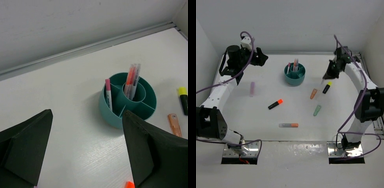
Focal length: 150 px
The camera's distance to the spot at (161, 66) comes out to 61.1 centimeters.
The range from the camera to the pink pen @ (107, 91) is 40.5 centimeters.
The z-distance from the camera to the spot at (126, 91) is 39.9 centimeters.
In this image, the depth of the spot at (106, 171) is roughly 39.6 centimeters.
